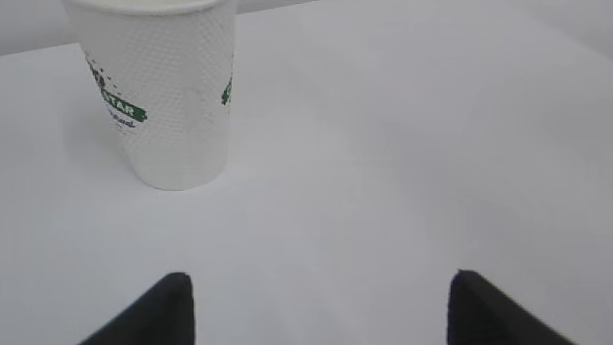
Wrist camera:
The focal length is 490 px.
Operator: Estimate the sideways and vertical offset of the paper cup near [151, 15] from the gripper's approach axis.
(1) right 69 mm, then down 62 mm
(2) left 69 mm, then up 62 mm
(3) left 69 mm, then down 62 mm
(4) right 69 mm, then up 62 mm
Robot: 2
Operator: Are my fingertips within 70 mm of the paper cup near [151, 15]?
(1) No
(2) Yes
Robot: 1
